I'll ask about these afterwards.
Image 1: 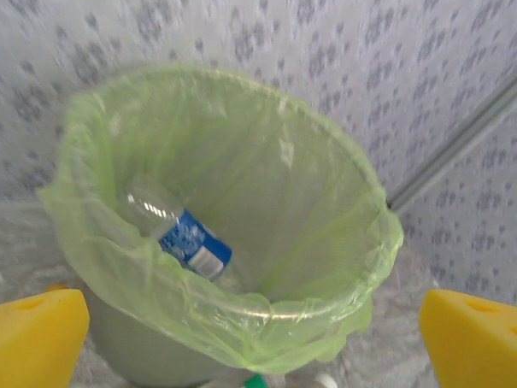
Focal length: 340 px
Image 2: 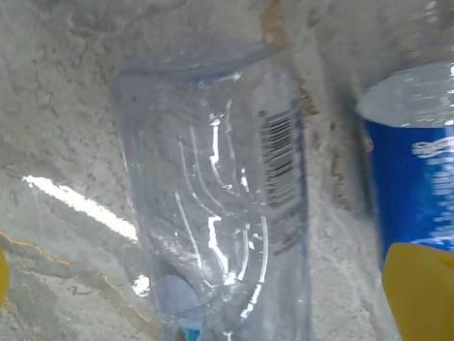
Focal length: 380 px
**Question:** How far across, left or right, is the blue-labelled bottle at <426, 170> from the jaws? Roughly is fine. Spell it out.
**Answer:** right by three inches

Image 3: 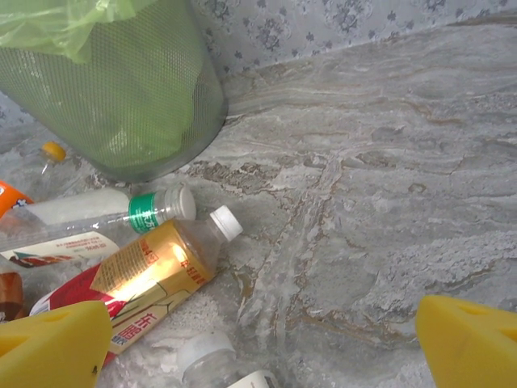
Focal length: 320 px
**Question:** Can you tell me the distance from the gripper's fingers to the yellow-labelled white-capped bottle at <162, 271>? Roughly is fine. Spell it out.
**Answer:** seven inches

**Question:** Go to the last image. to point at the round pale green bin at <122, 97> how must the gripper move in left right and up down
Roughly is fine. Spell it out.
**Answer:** left by five inches, up by one inch

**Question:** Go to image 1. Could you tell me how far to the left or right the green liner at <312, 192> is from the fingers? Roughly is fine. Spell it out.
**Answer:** right by three inches

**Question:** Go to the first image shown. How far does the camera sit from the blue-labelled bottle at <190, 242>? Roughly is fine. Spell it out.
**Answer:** fourteen inches

